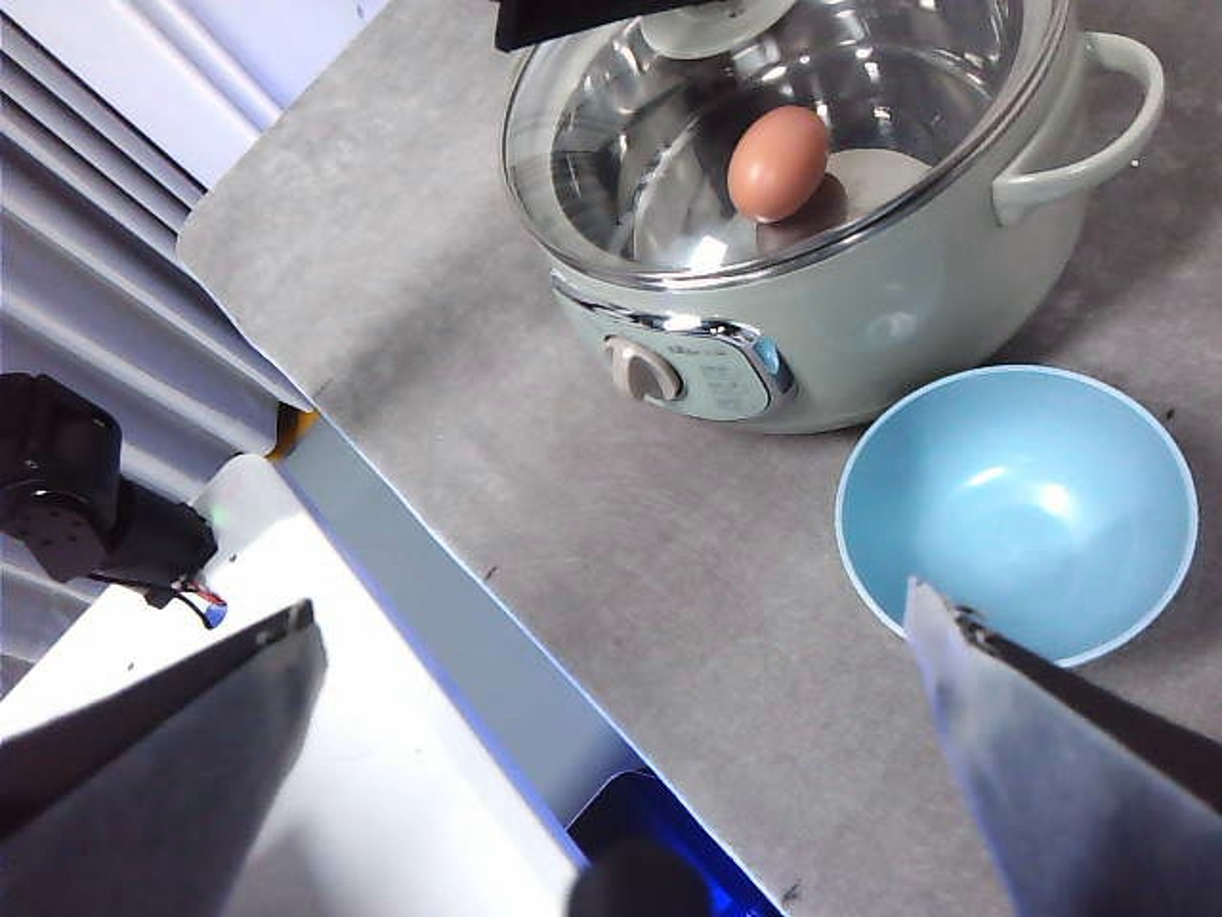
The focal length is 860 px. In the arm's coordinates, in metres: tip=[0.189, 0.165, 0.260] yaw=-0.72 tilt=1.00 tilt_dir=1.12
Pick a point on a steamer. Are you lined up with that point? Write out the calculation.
Steamer: pixel (858, 327)
Spot straight below the gripper: (865, 857)
Offset right in the image ≈ 0.037 m
Offset up in the image ≈ 0.169 m
Image right, in the arm's axes = (cos(yaw), sin(yaw)) = (cos(-0.72), sin(-0.72)) = (0.752, -0.659)
Image up, in the arm's axes = (-sin(yaw), cos(yaw)) = (0.659, 0.752)
Move = offset right × image right + offset up × image up = 0.037 × (0.752, -0.659) + 0.169 × (0.659, 0.752) = (0.139, 0.103) m
Target = tip + move = (0.189, 0.165) + (0.139, 0.103) = (0.328, 0.268) m
Length of the move = √(0.139² + 0.103²) = 0.173 m
Lined up (within 0.02 m)? 0.173 ≥ 0.02, so no
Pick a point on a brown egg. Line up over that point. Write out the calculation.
Brown egg: pixel (779, 163)
Spot straight below the gripper: (865, 857)
Offset right in the image ≈ 0.015 m (as if seen from straight overhead; perspective puts the point's pixel left of the landing spot)
Offset up in the image ≈ 0.278 m
Image right, in the arm's axes = (cos(yaw), sin(yaw)) = (cos(-0.72), sin(-0.72)) = (0.752, -0.659)
Image up, in the arm's axes = (-sin(yaw), cos(yaw)) = (0.659, 0.752)
Move = offset right × image right + offset up × image up = 0.015 × (0.752, -0.659) + 0.278 × (0.659, 0.752) = (0.194, 0.199) m
Target = tip + move = (0.189, 0.165) + (0.194, 0.199) = (0.383, 0.364) m
Length of the move = √(0.194² + 0.199²) = 0.278 m
Lined up to begin with (within 0.02 m)? 0.278 ≥ 0.02, so no
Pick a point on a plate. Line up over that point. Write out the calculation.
Plate: pixel (1022, 507)
Spot straight below the gripper: (865, 857)
Offset right in the image ≈ 0.084 m
Offset up in the image ≈ 0.124 m
Image right, in the arm's axes = (cos(yaw), sin(yaw)) = (cos(-0.72), sin(-0.72)) = (0.752, -0.659)
Image up, in the arm's axes = (-sin(yaw), cos(yaw)) = (0.659, 0.752)
Move = offset right × image right + offset up × image up = 0.084 × (0.752, -0.659) + 0.124 × (0.659, 0.752) = (0.145, 0.038) m
Target = tip + move = (0.189, 0.165) + (0.145, 0.038) = (0.334, 0.203) m
Length of the move = √(0.145² + 0.038²) = 0.150 m
Lined up to begin with (within 0.02 m)? 0.150 ≥ 0.02, so no
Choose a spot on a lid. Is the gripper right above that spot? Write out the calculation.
Lid: pixel (632, 132)
Spot straight below the gripper: (865, 857)
Offset right in the image ≈ -0.059 m
Offset up in the image ≈ 0.337 m
Image right, in the arm's axes = (cos(yaw), sin(yaw)) = (cos(-0.72), sin(-0.72)) = (0.752, -0.659)
Image up, in the arm's axes = (-sin(yaw), cos(yaw)) = (0.659, 0.752)
Move = offset right × image right + offset up × image up = -0.059 × (0.752, -0.659) + 0.337 × (0.659, 0.752) = (0.178, 0.292) m
Target = tip + move = (0.189, 0.165) + (0.178, 0.292) = (0.367, 0.457) m
Length of the move = √(0.178² + 0.292²) = 0.342 m
Lined up (within 0.02 m)? 0.342 ≥ 0.02, so no
